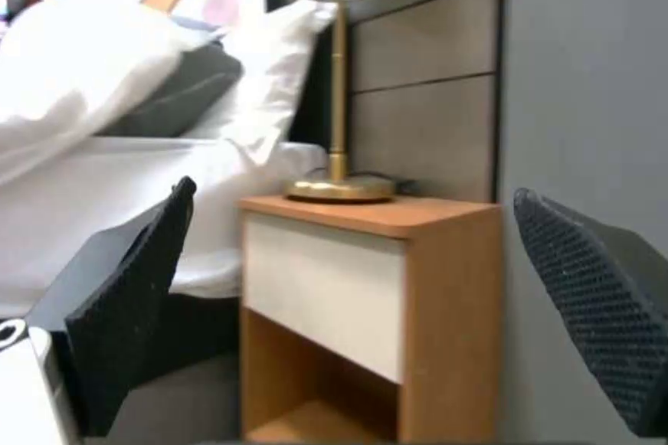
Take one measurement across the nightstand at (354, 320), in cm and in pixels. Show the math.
Real span ~ 48.3 cm
Endpoints: (241, 320), (500, 320)
Span in pixels = 500 - 241 = 259 px
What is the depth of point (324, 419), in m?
0.77
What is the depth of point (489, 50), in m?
0.66
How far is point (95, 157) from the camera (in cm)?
58.0
